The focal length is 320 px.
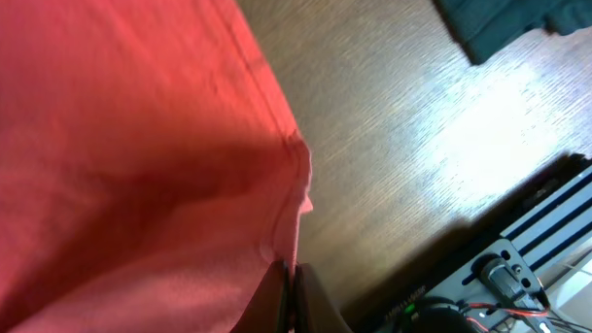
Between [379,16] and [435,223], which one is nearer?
[379,16]

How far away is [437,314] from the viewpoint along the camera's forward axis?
25.4 centimetres

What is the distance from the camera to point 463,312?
0.259 meters

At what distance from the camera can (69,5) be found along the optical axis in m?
0.221

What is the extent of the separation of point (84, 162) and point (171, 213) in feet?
0.259

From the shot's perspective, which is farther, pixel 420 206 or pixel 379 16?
pixel 420 206

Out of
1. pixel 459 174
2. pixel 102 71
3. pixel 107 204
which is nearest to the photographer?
pixel 102 71

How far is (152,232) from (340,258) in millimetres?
164

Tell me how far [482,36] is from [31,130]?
0.357 m

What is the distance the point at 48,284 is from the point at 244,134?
8.44 inches

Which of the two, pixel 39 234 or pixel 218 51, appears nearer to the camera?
pixel 218 51

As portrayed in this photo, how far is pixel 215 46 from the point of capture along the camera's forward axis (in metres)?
0.235

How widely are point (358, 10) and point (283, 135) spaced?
11.2cm

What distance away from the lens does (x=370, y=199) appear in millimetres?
275

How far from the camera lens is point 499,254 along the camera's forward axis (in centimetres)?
26.1

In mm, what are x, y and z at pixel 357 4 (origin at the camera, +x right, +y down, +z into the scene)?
(47, -124, 239)

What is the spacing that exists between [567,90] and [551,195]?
0.295 ft

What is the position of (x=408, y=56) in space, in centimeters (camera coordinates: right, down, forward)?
(9.0, -8.7, 25.1)

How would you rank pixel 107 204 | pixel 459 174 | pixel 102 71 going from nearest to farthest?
1. pixel 102 71
2. pixel 107 204
3. pixel 459 174

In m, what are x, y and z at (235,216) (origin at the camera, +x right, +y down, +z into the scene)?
(-0.049, 0.040, 0.258)

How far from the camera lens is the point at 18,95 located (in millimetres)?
231

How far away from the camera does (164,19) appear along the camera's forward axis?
0.228m

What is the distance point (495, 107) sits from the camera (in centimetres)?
26.6
